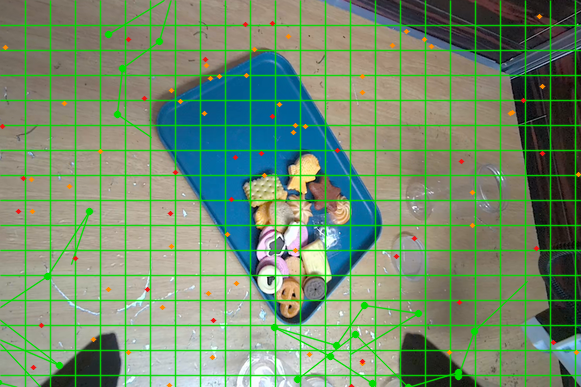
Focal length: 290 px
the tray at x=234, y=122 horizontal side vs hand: Left.
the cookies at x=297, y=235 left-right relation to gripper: Right.
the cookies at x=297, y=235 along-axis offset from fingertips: 25 centimetres.
